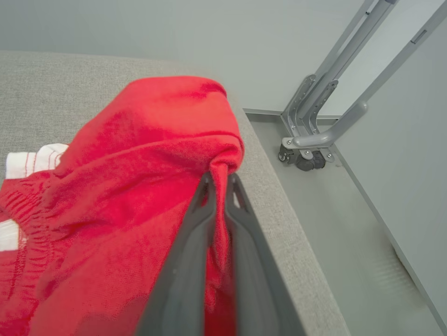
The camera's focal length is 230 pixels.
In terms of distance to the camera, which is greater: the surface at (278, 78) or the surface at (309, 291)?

the surface at (278, 78)

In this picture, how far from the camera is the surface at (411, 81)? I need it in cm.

approx. 57.6 centimeters

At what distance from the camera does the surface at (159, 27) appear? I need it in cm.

approx. 50.7 centimeters

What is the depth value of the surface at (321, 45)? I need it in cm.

approx. 65.3 centimeters

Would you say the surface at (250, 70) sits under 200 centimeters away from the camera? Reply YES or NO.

YES

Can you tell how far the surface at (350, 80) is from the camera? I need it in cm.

approx. 77.8 centimeters

